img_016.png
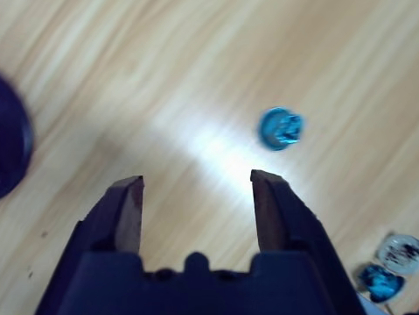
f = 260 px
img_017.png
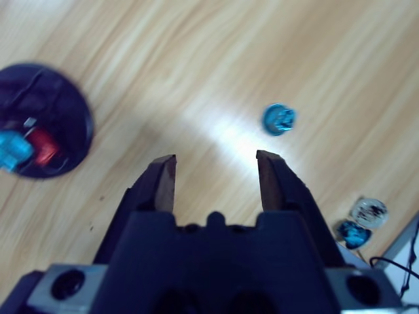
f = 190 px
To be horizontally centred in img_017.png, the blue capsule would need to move left.
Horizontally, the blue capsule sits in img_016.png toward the right.
